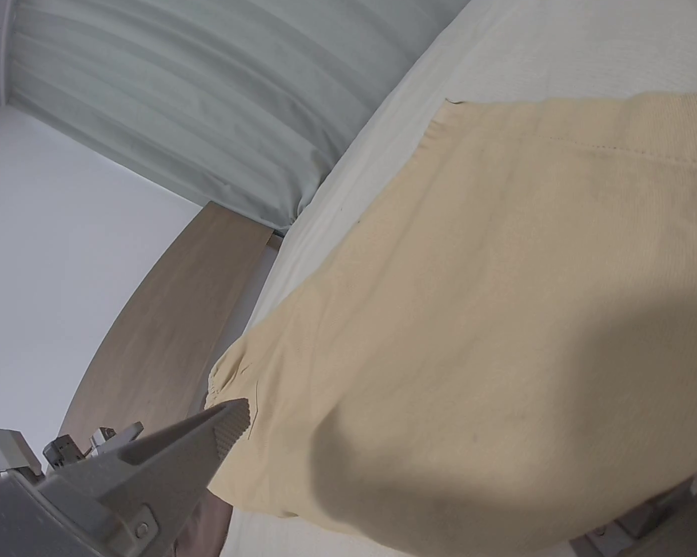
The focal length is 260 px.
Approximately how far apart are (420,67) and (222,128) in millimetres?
902

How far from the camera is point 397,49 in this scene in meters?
0.72

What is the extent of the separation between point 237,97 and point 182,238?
0.67 m

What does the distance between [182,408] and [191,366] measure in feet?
0.50

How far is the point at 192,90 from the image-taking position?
88.1 cm

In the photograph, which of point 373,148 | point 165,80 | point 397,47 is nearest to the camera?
point 373,148

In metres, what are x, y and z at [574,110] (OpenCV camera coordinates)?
(0.101, -0.076, 0.077)

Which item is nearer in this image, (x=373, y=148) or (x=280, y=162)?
(x=373, y=148)

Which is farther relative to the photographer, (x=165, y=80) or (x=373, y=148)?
(x=165, y=80)

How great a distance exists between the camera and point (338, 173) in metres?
0.79

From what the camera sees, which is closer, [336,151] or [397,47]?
[397,47]

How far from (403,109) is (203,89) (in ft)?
3.30

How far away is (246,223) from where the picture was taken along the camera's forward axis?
1.32 m

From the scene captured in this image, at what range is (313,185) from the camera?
116.4 cm

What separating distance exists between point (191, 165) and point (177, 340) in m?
0.87

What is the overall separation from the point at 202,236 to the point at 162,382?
27.03 inches

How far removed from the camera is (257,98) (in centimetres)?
90.5

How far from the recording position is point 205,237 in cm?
115.9

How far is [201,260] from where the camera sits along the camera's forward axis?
1.09 metres

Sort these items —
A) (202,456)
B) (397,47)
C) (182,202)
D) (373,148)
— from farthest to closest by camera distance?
(182,202)
(397,47)
(373,148)
(202,456)

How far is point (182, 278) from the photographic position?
39.46 inches

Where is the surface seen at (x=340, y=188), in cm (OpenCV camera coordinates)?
(-2.0, -20.2, 56.4)

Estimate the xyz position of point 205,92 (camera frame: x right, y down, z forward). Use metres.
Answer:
(-0.635, -0.798, 0.892)
